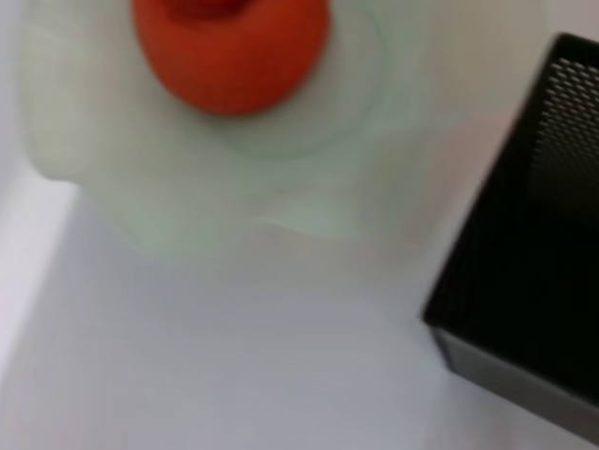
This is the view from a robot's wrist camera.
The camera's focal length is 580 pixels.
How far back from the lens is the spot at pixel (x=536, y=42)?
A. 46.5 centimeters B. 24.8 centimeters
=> B
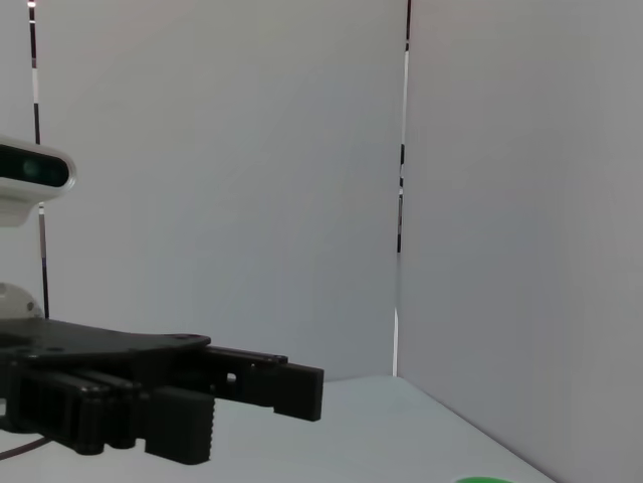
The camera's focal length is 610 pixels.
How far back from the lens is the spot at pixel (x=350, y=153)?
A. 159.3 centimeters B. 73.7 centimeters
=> B
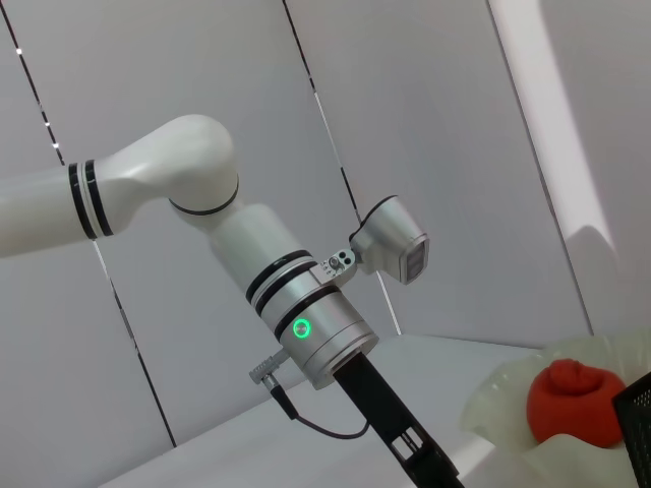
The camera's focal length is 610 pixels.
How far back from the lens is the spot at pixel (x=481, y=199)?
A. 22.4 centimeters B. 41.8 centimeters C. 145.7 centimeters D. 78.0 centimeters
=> D
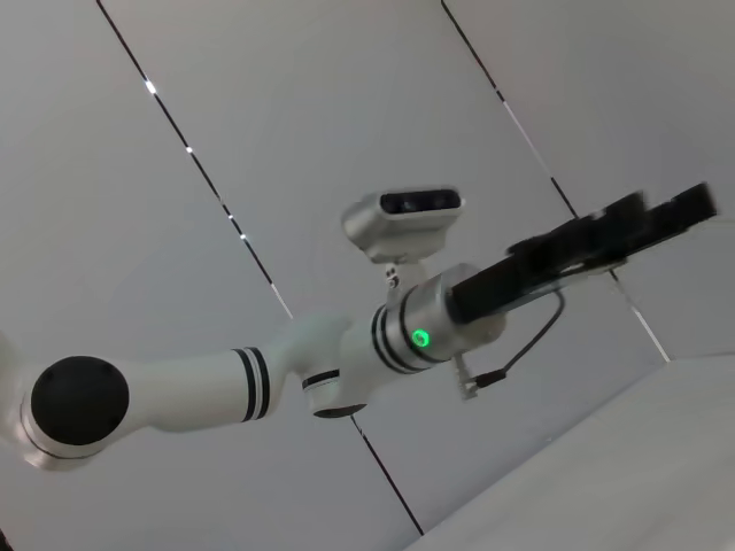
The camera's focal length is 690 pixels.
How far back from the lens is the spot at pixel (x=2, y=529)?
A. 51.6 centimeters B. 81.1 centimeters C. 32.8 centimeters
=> B
